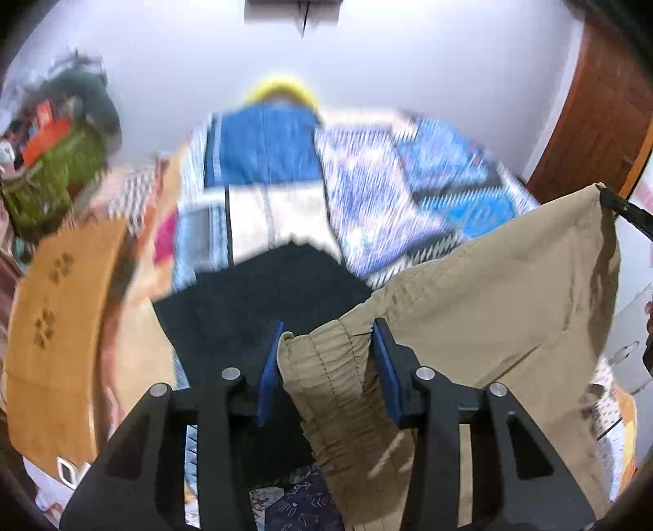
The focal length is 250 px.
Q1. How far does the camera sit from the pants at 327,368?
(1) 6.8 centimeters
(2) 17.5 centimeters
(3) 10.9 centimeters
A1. (3)

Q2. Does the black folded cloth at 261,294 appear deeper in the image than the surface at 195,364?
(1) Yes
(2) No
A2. (1)

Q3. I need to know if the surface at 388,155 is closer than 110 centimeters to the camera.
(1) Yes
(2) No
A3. (1)

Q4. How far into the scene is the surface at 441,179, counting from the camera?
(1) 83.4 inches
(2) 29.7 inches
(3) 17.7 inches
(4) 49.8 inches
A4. (3)

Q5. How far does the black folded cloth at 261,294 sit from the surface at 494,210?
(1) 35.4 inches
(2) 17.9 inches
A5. (2)

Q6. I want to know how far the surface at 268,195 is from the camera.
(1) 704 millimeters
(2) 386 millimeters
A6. (2)

